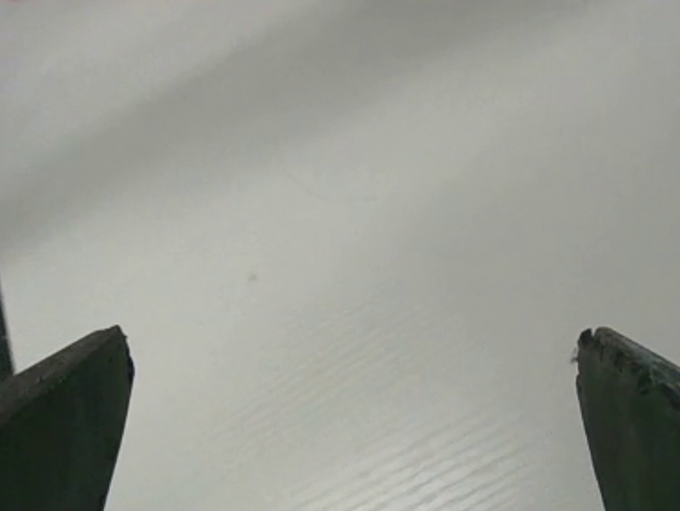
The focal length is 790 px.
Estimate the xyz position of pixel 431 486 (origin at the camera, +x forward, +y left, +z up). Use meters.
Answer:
(0.325, -0.038, -0.095)

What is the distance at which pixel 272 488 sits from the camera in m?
0.349

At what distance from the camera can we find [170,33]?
545mm

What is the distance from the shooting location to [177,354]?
404 millimetres

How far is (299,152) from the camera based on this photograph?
446 millimetres

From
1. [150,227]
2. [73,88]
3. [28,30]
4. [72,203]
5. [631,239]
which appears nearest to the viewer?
[631,239]

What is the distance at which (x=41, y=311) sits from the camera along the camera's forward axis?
17.88 inches

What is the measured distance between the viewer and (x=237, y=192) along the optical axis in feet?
1.468

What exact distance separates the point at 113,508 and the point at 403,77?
0.272 metres

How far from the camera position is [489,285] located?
1.187 feet

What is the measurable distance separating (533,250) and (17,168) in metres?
0.350

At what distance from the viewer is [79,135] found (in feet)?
1.716

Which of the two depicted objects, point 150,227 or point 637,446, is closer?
point 637,446

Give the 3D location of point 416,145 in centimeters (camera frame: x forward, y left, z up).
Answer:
(42.0, -4.1, 5.9)

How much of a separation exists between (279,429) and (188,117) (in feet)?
0.728

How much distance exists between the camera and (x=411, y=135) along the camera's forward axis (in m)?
0.424

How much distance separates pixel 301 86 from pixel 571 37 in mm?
157

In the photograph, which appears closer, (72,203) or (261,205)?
(261,205)

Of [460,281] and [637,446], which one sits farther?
[460,281]

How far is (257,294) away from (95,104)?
0.214m

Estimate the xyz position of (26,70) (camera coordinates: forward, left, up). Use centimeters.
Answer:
(58.4, 23.0, 13.6)

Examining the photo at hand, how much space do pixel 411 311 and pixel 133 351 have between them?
150mm

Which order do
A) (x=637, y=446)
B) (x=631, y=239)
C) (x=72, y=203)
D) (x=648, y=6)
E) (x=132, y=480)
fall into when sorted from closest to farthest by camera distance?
(x=637, y=446) → (x=631, y=239) → (x=132, y=480) → (x=648, y=6) → (x=72, y=203)
